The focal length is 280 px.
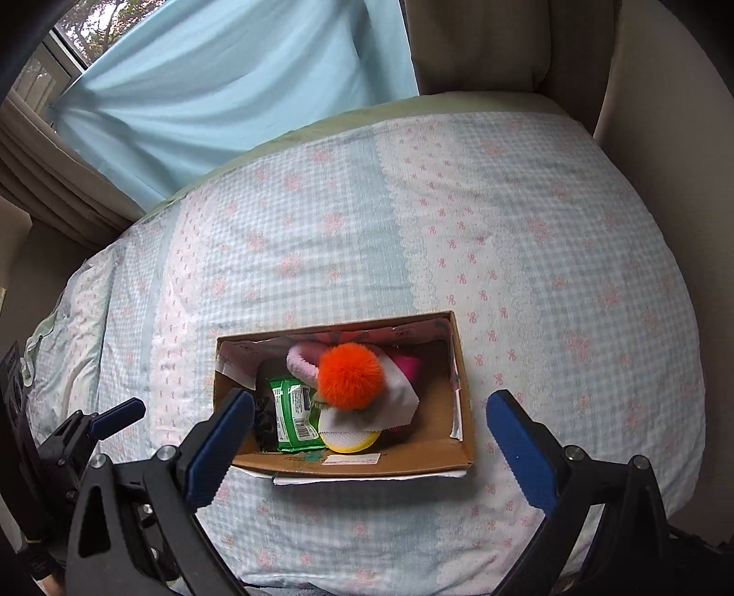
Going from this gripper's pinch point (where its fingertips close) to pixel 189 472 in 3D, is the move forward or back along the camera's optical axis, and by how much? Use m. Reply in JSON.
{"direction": "back", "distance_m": 0.067}

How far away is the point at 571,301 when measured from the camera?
0.336 metres

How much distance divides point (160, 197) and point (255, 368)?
1.111 m

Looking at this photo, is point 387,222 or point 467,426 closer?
point 467,426

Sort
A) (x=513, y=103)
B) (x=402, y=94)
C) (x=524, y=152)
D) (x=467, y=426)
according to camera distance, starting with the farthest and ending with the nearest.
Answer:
(x=402, y=94)
(x=513, y=103)
(x=524, y=152)
(x=467, y=426)

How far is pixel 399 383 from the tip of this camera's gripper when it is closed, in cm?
19.8

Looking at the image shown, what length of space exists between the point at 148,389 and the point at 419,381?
59.7 centimetres

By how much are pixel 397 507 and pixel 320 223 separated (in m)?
0.478

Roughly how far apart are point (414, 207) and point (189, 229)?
57.0cm

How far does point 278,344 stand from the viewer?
357 millimetres

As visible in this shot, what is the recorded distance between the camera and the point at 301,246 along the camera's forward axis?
1.585ft

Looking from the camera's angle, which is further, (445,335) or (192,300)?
(192,300)

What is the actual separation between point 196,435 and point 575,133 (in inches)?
30.65

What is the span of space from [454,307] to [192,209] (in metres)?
0.713

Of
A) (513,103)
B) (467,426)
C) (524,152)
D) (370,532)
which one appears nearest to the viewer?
(467,426)

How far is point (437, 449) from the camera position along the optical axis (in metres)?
0.293

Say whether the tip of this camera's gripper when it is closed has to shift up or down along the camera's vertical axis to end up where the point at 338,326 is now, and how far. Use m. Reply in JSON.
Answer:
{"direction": "up", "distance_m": 0.024}

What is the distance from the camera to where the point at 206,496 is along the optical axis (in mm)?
66

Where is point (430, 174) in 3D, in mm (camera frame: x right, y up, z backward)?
(115, 258, -464)

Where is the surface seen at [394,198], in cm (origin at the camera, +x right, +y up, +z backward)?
(4.7, 20.5, -46.6)

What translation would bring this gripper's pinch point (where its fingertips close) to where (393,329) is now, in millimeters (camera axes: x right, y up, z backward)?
(27, 20, -189)

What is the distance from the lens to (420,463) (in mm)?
260

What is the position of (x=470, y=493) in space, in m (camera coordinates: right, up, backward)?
(0.133, -0.233, -0.296)

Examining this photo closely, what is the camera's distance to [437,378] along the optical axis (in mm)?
355

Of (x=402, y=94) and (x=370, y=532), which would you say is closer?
(x=370, y=532)

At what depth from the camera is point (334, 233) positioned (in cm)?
47.0

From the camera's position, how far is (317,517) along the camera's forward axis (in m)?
0.332
